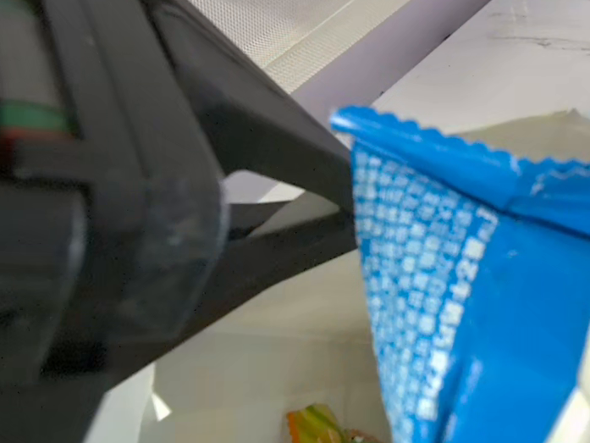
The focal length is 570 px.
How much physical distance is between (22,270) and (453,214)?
45mm

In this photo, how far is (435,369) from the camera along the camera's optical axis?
6.8 centimetres

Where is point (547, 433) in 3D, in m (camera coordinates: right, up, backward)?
(0.029, -0.023, -0.062)

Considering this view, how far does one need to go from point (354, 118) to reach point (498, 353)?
0.038 meters

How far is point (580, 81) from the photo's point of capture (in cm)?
55.2

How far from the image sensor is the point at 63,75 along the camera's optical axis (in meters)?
0.073

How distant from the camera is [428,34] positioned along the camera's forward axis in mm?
695

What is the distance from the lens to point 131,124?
2.81 inches

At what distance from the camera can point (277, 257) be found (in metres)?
0.135

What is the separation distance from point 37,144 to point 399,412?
0.157ft

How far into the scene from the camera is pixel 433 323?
0.069 m

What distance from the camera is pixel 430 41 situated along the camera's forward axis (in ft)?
2.291

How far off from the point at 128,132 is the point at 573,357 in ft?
0.184

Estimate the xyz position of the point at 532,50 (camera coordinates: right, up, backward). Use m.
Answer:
(0.275, 0.187, -0.612)

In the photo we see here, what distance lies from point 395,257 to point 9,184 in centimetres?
4.2

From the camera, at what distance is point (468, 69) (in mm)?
641

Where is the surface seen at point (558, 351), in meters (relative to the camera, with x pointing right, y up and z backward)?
(0.031, -0.014, -0.062)
